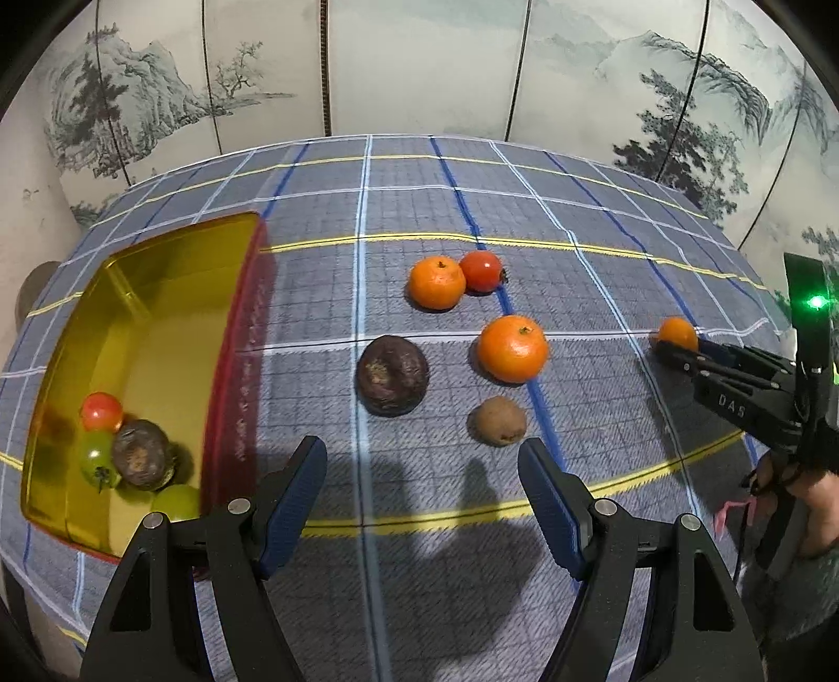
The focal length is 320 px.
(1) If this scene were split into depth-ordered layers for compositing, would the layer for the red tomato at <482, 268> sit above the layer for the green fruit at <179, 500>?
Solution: no
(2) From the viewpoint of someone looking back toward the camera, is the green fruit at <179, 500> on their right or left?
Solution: right
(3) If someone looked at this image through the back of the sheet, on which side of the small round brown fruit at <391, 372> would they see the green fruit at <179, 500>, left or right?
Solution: right
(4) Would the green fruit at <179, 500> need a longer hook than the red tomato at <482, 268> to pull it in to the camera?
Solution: no
